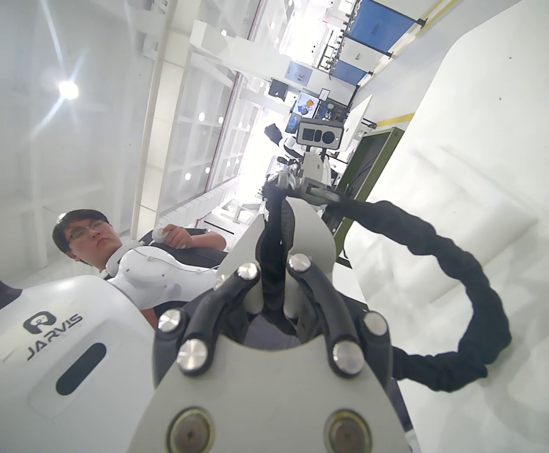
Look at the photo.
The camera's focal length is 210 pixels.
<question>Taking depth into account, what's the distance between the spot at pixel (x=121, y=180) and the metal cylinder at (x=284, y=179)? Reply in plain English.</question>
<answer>Around 4.93 m, point to point.</answer>
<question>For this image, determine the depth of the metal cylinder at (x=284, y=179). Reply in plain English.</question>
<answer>About 0.13 m.</answer>
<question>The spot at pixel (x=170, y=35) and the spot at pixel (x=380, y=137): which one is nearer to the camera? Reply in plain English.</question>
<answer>It's the spot at pixel (x=380, y=137).</answer>
